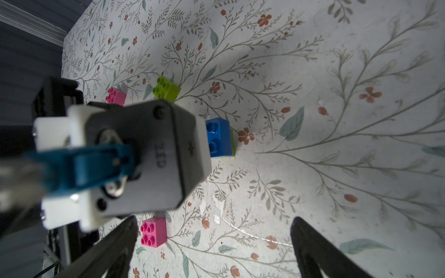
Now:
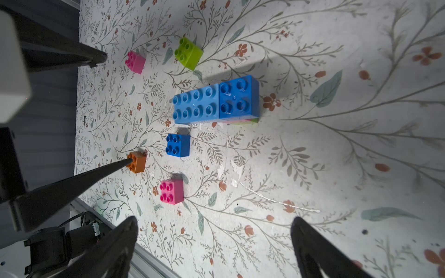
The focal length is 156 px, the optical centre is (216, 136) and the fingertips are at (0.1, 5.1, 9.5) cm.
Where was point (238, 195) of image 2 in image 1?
[222, 232]
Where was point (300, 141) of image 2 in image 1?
[275, 174]
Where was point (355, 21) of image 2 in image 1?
[309, 64]
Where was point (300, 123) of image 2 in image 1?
[273, 156]
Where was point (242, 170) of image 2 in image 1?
[223, 205]
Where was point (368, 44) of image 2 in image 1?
[322, 83]
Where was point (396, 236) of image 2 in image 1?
[375, 269]
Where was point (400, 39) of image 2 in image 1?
[347, 80]
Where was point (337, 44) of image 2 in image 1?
[297, 83]
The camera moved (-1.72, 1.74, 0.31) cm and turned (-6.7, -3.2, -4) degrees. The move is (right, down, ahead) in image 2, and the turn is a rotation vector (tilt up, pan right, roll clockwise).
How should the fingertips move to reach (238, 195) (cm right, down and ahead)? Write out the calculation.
Same point in image 1: (222, 232)
Lens distortion: small
Without the rotation = (222, 232) rotated by (6.7, 3.2, 4) degrees = (224, 209)
Parallax in x = 224 − 238 = -14 px
Pixels from centre = 224 − 216 = 8 px
Depth = (focal length × move right − pixels from centre × move ahead) ÷ parallax = (156 × (-1.72) − 8 × 0.31) ÷ (-14) = (-268.32 − 2.48) ÷ (-14) = -270.8 ÷ (-14) = 19.3 cm
Right of the camera ≈ 2.8 cm
Down from the camera ≈ 6.8 cm
From the fingertips = (right, down, depth) − fingertips = (2.8, 6.8, 19.3) − (0.1, 5.1, 9.5) = (2.7, 1.7, 9.8) cm
Between the fingers? no
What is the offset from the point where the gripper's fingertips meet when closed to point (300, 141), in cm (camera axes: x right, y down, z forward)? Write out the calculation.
Same point in image 1: (275, 174)
Lens distortion: small
Without the rotation = (275, 174) rotated by (6.7, 3.2, 4) degrees = (281, 160)
Parallax in x = 281 − 300 = -19 px
Pixels from centre = 281 − 216 = 65 px
Depth = (focal length × move right − pixels from centre × move ahead) ÷ parallax = (156 × (-1.72) − 65 × 0.31) ÷ (-19) = (-268.32 − 20.15) ÷ (-19) = -288.47 ÷ (-19) = 15.2 cm
Right of the camera = (x − centre x) × depth ÷ focal length = (300 − 216) × 15.2 ÷ 156 = 8.2 cm
Down from the camera = (y − centre y) × depth ÷ focal length = (141 − 136) × 15.2 ÷ 156 = 0.5 cm
From the fingertips = (right, down, depth) − fingertips = (8.2, 0.5, 15.2) − (0.1, 5.1, 9.5) = (8.1, -4.6, 5.7) cm
Between the fingers? no
